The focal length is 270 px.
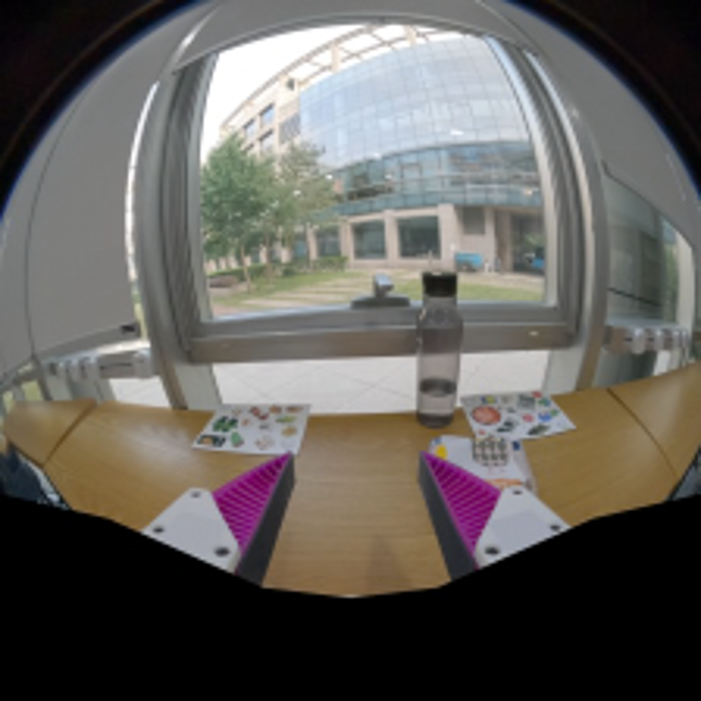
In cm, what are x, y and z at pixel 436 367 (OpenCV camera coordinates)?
(12.8, 2.7, 39.8)

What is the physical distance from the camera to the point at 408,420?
46.3 centimetres

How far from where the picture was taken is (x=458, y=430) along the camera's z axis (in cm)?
42.1

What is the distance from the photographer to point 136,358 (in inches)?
20.93

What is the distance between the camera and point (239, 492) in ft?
0.332

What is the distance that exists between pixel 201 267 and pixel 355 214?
358 mm

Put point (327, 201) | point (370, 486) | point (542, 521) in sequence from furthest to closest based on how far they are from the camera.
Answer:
point (327, 201)
point (370, 486)
point (542, 521)

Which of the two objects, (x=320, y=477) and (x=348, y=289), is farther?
(x=348, y=289)

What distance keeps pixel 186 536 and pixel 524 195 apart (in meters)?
0.686

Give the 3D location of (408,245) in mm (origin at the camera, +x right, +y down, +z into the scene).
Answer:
(110, -201, 495)

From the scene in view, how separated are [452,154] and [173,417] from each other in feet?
2.667

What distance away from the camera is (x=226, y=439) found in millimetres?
441

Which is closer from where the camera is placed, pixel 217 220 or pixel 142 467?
pixel 142 467

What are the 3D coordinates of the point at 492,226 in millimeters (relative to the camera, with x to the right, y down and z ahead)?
(289, -251, 463)

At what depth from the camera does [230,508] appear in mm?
89

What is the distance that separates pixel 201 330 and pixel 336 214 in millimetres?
382

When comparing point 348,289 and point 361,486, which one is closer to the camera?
point 361,486

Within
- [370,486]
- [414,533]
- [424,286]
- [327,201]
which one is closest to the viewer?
[414,533]

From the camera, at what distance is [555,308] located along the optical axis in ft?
1.545

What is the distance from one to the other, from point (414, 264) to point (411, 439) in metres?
0.323

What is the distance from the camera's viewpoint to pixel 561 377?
52.4 centimetres

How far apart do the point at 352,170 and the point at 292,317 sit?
1.038 feet

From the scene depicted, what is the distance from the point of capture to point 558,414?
0.398m
